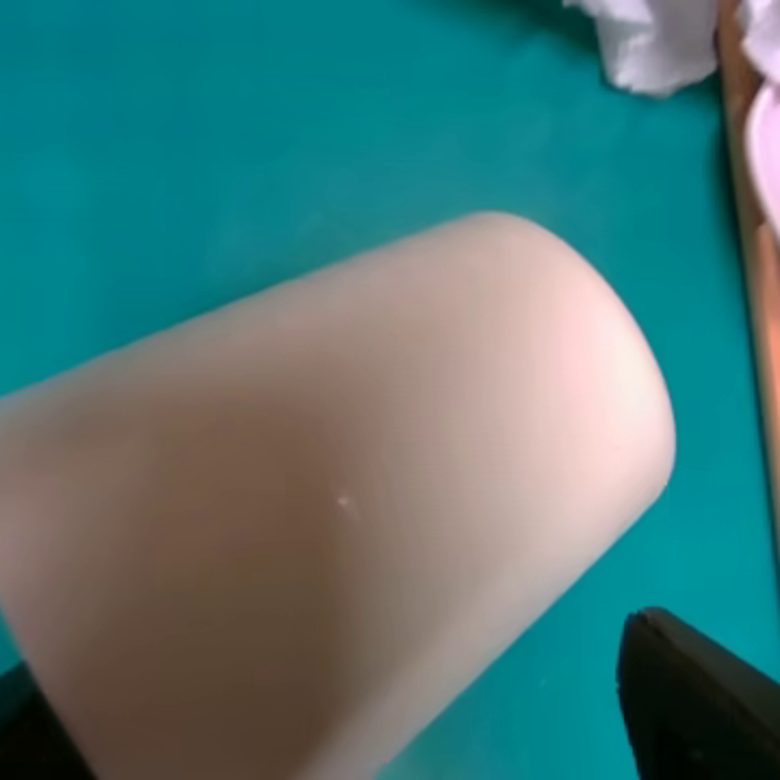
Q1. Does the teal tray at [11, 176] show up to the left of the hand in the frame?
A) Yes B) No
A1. A) Yes

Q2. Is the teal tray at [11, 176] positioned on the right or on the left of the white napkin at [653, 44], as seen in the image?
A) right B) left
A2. B) left

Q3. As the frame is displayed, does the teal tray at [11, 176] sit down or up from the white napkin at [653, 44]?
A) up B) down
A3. B) down

